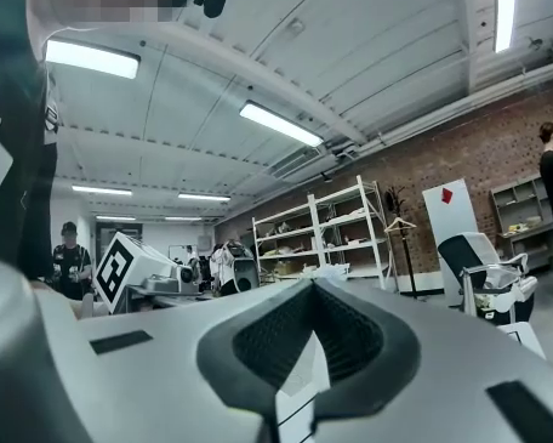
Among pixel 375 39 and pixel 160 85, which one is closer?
pixel 375 39

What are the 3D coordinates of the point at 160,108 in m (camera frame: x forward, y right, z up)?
(1.834, -1.459, 1.263)

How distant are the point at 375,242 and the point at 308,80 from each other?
86.80 inches

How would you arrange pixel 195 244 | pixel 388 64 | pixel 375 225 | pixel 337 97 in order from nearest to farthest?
pixel 388 64
pixel 337 97
pixel 375 225
pixel 195 244

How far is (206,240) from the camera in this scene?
18.652ft

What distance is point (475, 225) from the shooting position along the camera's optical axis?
1267 mm

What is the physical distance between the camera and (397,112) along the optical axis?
209.8 centimetres

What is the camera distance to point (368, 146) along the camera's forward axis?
2.477 m

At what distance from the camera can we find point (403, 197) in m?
2.425

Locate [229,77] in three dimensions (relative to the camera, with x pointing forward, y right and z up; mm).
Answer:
(1539, -551, 1435)

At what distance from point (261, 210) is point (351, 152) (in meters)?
3.394

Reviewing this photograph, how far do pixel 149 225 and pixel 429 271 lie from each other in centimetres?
664.7

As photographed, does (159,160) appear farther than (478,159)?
Yes

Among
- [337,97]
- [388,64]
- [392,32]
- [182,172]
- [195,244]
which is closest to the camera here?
[392,32]

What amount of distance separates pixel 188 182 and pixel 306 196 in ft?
9.033

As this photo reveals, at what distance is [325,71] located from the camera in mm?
1484

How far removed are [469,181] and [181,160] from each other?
15.280 feet

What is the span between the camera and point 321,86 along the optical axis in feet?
5.636

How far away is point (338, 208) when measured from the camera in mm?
3374

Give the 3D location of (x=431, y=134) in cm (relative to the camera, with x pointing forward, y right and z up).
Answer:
(194.3, 234.3, 129.8)

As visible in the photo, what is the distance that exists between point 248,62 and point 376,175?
8.547 ft

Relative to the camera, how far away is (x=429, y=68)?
118.4cm

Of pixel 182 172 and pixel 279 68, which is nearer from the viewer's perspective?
pixel 279 68
